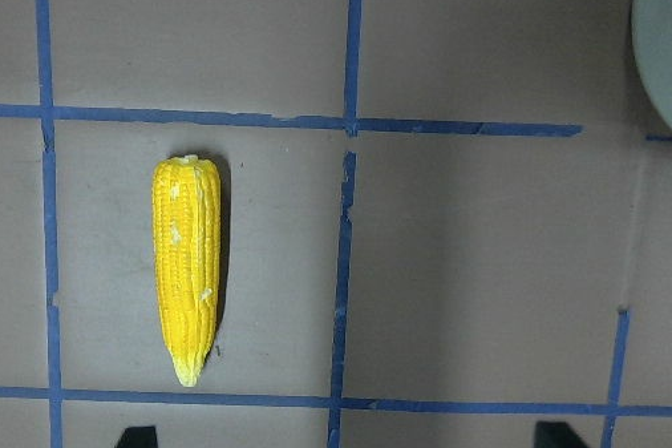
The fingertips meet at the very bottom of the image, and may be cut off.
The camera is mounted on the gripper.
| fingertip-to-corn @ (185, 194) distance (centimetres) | 30.8 |
